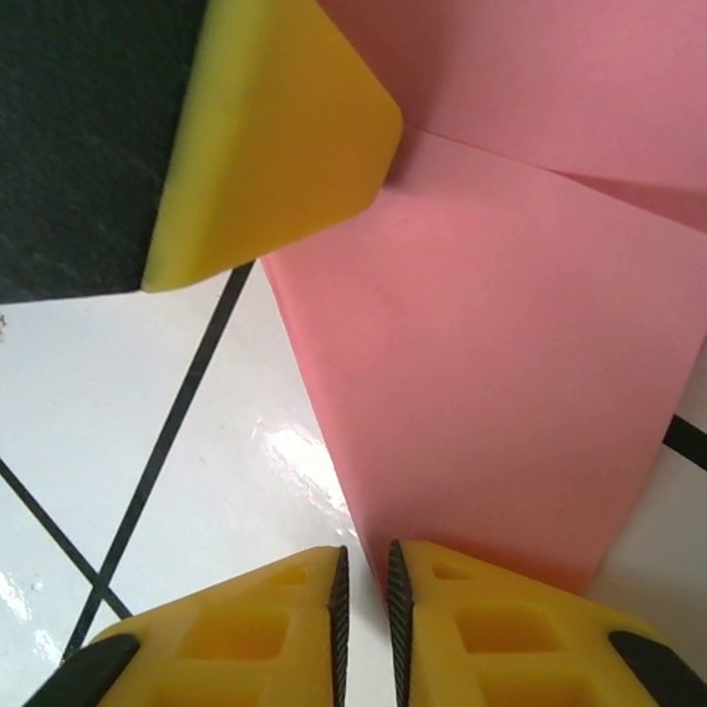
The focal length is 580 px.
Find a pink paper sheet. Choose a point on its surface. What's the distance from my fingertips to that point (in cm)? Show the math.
Where the fingertips would meet: pixel (371, 574), depth ≈ 9.3 cm
Pink paper sheet: pixel (498, 327), depth ≈ 8.5 cm
Forward = object depth − fingertip depth = 8.5 − 9.3 = -0.8 cm
Right of the fingertips ≈ 1.8 cm
Down from the fingertips ≈ -3.9 cm
Straight-line distance = √(forward² + right² + down²) = √((-0.8)² + 1.8² + (-3.9)²) = 4.4 cm
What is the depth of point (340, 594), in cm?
8.0
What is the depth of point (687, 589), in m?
0.076
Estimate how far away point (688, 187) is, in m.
0.073
